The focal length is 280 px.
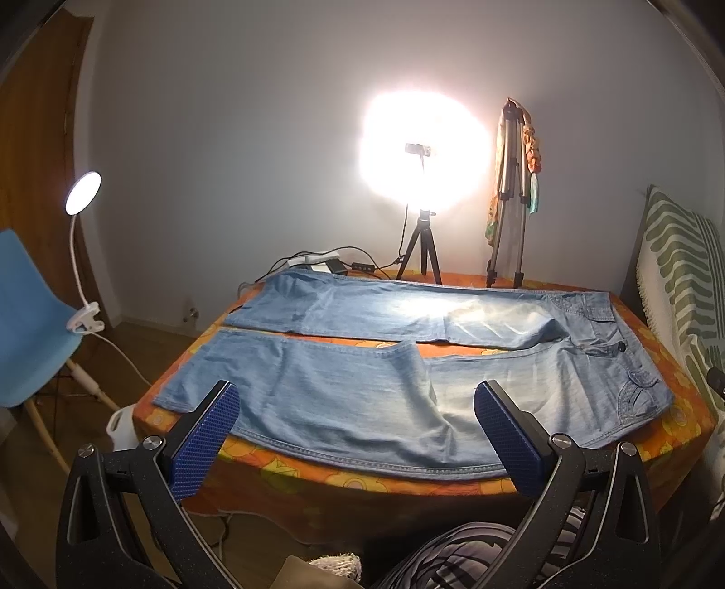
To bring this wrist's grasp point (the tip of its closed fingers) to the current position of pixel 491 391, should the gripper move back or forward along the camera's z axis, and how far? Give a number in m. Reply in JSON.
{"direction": "back", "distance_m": 0.035}

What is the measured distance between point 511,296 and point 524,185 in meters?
0.25

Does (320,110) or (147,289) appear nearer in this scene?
(320,110)

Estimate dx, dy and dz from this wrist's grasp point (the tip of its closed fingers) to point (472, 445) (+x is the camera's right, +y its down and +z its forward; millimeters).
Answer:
(122, 122, 119)

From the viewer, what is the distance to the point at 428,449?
0.25m

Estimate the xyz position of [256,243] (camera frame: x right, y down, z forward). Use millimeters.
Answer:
(-313, -169, 800)

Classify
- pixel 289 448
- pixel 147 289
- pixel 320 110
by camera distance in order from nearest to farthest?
pixel 289 448
pixel 320 110
pixel 147 289

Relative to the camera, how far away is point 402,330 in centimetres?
47.1

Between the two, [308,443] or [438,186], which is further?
[438,186]

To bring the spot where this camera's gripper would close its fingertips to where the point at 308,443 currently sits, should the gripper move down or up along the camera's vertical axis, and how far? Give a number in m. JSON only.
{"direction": "down", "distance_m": 0.125}

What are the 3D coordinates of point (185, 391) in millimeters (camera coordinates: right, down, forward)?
(-263, 141, 345)

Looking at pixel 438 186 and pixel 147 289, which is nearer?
pixel 438 186

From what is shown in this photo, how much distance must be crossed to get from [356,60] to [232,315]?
0.68 meters

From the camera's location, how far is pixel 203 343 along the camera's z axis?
0.46 metres

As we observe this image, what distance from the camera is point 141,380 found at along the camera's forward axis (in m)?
0.80

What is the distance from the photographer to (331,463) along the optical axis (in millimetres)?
252

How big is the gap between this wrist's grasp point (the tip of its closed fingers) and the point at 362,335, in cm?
33.4

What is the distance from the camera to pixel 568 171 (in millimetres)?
537

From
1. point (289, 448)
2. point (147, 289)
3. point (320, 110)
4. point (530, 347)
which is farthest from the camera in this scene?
point (147, 289)

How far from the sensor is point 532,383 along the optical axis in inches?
12.96

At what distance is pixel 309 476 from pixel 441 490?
133 mm

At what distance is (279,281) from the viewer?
65.2cm

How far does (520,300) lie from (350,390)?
436mm

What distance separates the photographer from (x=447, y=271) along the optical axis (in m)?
0.71

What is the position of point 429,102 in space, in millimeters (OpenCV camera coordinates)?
(166, -460, 520)

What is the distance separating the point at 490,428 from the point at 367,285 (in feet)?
1.81

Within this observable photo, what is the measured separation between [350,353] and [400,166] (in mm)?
466
